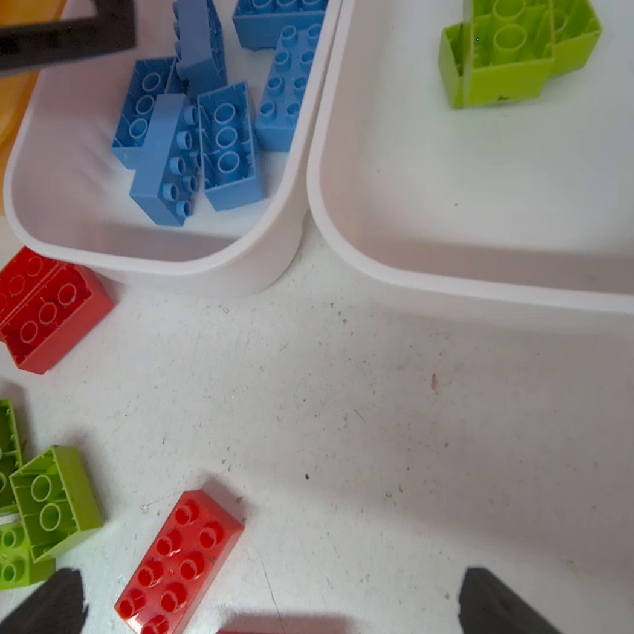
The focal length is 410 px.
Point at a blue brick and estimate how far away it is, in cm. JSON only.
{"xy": [162, 190], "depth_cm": 23.1}
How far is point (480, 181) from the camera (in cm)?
21.1
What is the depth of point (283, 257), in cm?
21.0
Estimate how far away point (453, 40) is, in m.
0.209
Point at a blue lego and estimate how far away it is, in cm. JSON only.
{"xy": [275, 125], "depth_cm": 23.1}
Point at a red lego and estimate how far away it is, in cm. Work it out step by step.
Position in the image: (166, 588)
Opposite edges: (146, 553), (206, 589)
Size in pixels = √((206 − 146)² + (589 − 553)²) = 70 px
Physical size ≈ 3.4 cm
Distance from the camera = focal length × physical size / size in pixels = 410 × 3.4 / 70 = 19.9 cm
